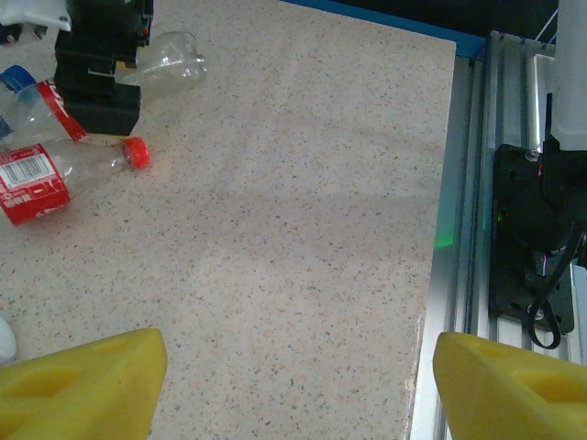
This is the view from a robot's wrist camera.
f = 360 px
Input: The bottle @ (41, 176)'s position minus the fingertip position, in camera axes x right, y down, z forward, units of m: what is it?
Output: -0.209, -0.070, 0.199
